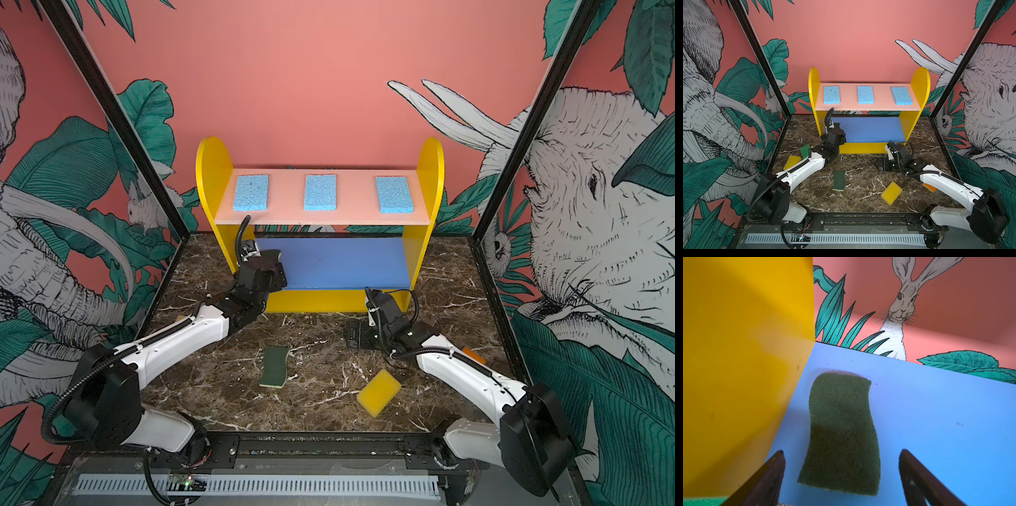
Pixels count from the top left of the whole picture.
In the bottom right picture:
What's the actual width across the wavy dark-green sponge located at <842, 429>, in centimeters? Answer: 6.8 centimeters
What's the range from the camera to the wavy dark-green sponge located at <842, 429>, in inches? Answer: 5.5 inches
